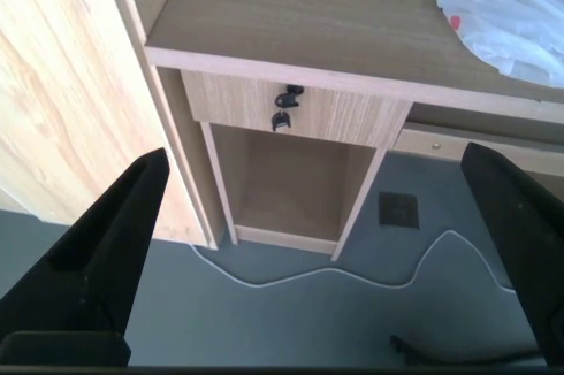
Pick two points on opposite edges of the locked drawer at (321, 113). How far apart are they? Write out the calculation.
Physical size ~ 28.3 cm
Endpoints: (188, 96), (400, 124)
Size in the image = sqrt((400 - 188)**2 + (124 - 96)**2) = 214 px
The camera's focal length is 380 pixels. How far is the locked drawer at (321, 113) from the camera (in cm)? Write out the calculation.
Distance from the camera = focal length * physical size / size in the image = 380 * 28.3 / 214 = 50.3 cm
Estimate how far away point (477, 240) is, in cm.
110.0
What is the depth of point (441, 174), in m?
1.21
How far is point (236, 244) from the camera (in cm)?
105.5
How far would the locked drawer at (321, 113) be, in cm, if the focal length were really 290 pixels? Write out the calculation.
Distance from the camera = focal length * physical size / size in the image = 290 * 28.3 / 214 = 38.4 cm
